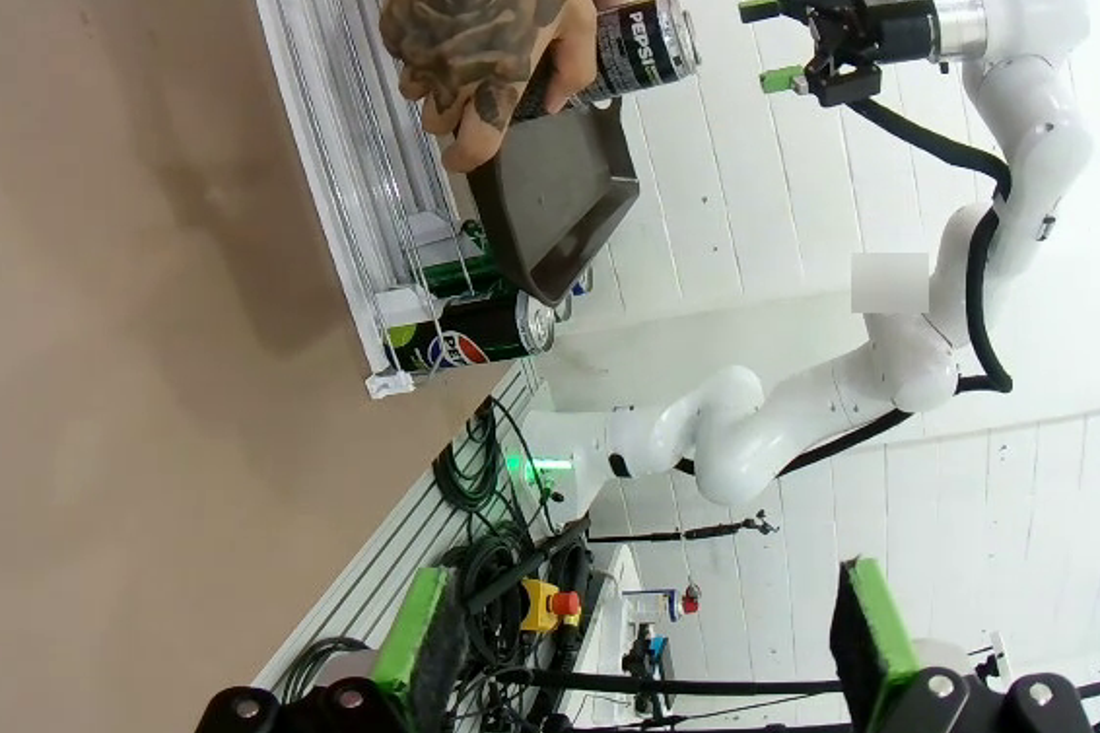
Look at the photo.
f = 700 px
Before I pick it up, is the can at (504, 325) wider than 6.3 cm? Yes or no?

no

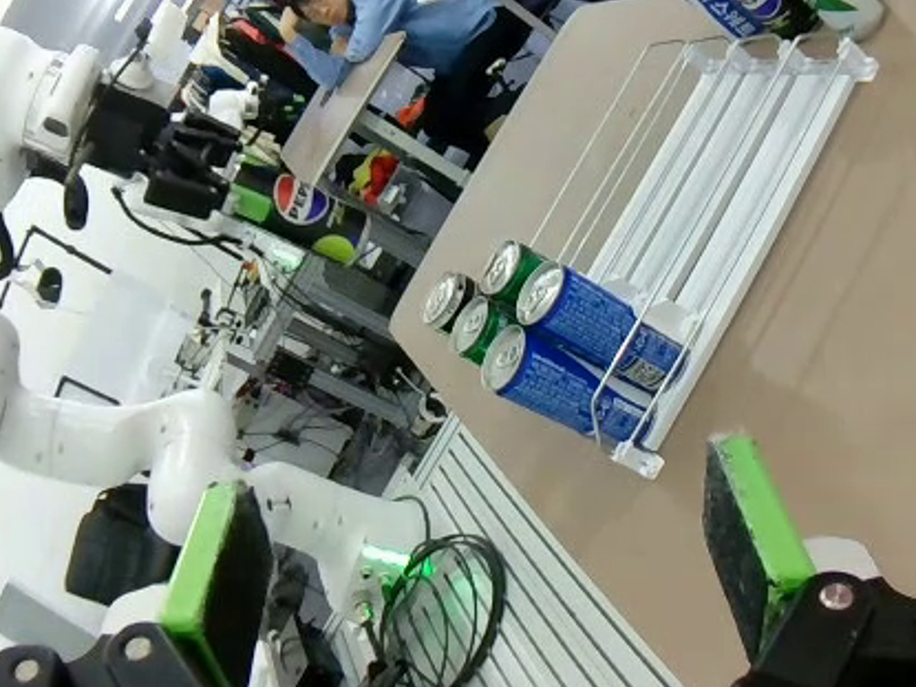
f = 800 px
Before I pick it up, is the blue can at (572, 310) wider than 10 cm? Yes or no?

no

